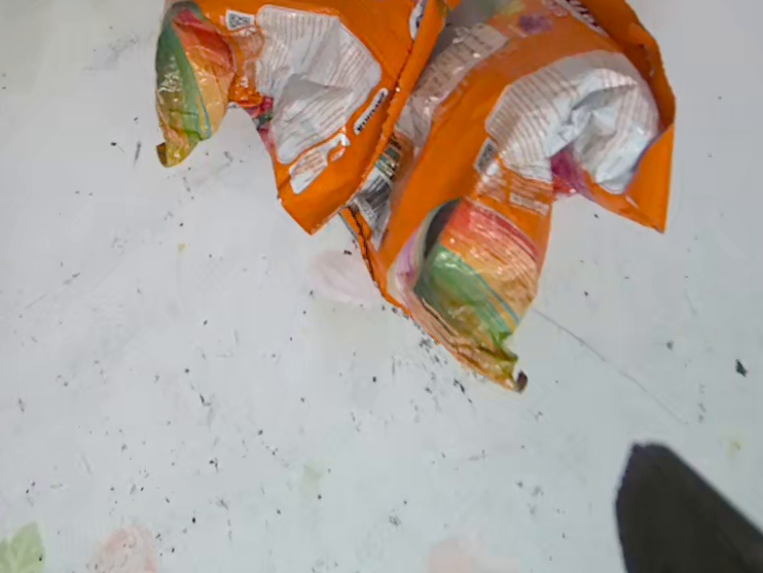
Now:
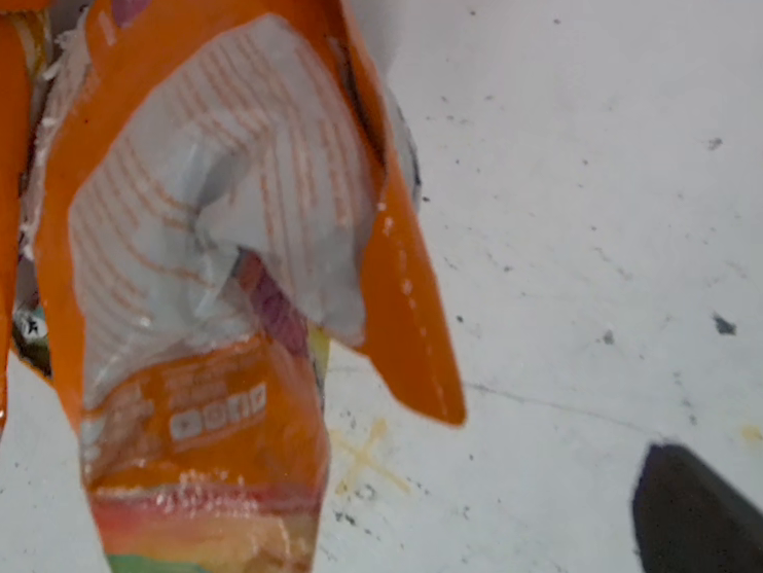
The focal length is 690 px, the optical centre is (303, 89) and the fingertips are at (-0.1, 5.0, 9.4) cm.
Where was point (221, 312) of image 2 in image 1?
[544, 165]
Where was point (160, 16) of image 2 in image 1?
[559, 35]
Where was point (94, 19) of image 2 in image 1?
[502, 25]
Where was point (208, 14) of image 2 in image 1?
[590, 42]
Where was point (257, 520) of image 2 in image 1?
[527, 261]
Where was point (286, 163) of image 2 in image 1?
[631, 101]
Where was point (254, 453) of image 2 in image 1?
[537, 229]
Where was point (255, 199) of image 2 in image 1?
[614, 107]
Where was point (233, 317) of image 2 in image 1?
[547, 171]
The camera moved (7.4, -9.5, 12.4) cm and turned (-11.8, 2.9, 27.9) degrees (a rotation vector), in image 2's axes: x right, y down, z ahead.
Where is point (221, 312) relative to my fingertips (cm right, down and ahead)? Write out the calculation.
Match in image 1: (544, 165)
Lens distortion: small
Without the rotation = (544, 165) rotated by (11.8, -2.9, -27.9) degrees = (483, -86)
Parallax in y = -86 - 312 = -398 px
Pixels from centre = -86 - 89 = -175 px
Depth = (focal length · move down - pixels from centre · move ahead) / parallax = (690 · (-9.5) - (-175) · 12.4) / (-398) = (-6555 - (-2170)) / (-398) = -4385 / (-398) = 11.0 cm
Right of the camera ≈ -1.3 cm
Down from the camera ≈ 3.3 cm
From the fingertips = (right, down, depth) - fingertips = (-1.3, 3.3, 11.0) - (-0.1, 5.0, 9.4) = (-1.2, -1.7, 1.6) cm
Would the fingertips close on that exact spot? no
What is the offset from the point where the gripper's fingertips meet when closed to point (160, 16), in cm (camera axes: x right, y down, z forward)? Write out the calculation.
Match in image 1: (559, 35)
Lens distortion: small
Without the rotation = (559, 35) rotated by (11.8, -2.9, -27.9) degrees = (443, -217)
Parallax in x = 443 - 160 = 283 px
Pixels from centre = 443 - 303 = 140 px
Depth = (focal length · move right - pixels from centre · move ahead) / parallax = (690 · 7.4 - 140 · 12.4) / 283 = (5106 - 1736) / 283 = 3370 / 283 = 11.9 cm
Right of the camera = (x - centre x) · depth / focal length = (160 - 303) · 11.9 / 690 = -2.5 cm
Down from the camera = (y - centre y) · depth / focal length = (16 - 89) · 11.9 / 690 = -1.3 cm
From the fingertips = (right, down, depth) - fingertips = (-2.5, -1.3, 11.9) - (-0.1, 5.0, 9.4) = (-2.4, -6.3, 2.5) cm
Would the fingertips close on that exact spot? no
